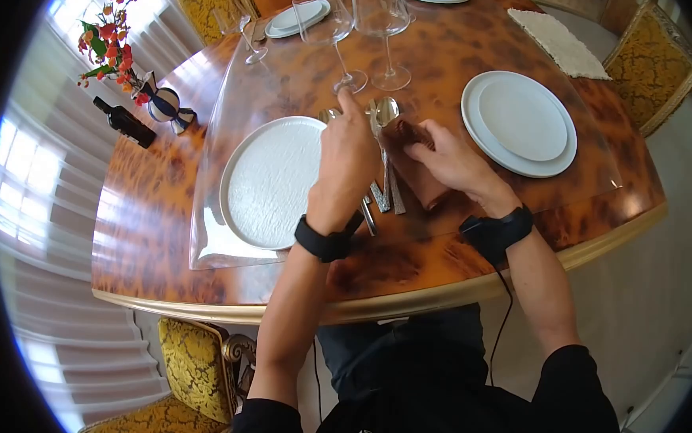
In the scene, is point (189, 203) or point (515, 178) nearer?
point (515, 178)

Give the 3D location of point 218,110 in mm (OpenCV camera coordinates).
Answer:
(-349, -279, 545)

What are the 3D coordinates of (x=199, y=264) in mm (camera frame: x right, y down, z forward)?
(-294, 97, 416)

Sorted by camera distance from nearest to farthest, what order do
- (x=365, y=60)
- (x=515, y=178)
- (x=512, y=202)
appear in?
(x=512, y=202) → (x=515, y=178) → (x=365, y=60)

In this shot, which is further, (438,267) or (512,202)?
(438,267)

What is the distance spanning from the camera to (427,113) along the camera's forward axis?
37.7cm

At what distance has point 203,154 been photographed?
0.51 m

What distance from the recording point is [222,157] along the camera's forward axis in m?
0.47

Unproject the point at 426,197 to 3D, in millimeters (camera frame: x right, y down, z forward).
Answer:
(99, -23, 286)

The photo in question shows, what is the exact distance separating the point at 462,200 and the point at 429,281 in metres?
0.12

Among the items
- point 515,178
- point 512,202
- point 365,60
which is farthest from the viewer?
point 365,60

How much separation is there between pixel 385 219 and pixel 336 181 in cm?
13.3

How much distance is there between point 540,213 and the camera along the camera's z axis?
0.29 meters

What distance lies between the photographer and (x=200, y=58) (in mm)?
1556

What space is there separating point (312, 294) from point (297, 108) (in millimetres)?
369

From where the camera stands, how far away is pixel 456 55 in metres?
0.40

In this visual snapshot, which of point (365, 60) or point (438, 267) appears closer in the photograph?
point (438, 267)

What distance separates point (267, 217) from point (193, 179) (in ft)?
0.93

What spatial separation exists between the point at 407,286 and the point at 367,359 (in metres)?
0.30

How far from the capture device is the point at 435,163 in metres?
0.27

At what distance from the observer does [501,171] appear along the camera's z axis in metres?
0.32

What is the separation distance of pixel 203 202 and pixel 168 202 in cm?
14.4

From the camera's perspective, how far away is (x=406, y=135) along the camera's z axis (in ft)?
0.93
